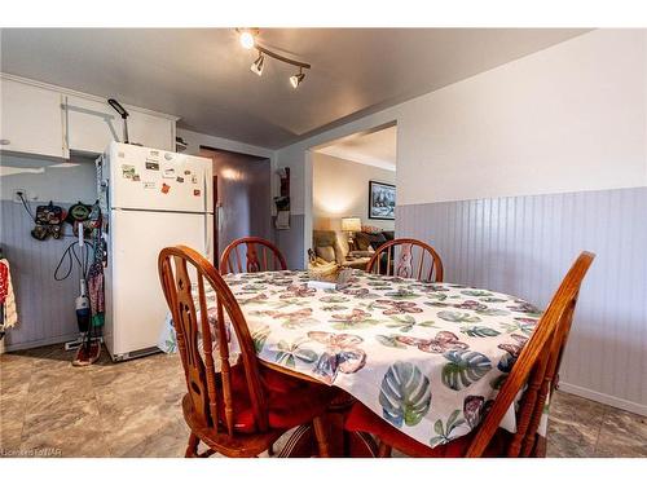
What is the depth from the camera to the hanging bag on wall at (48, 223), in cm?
241.6
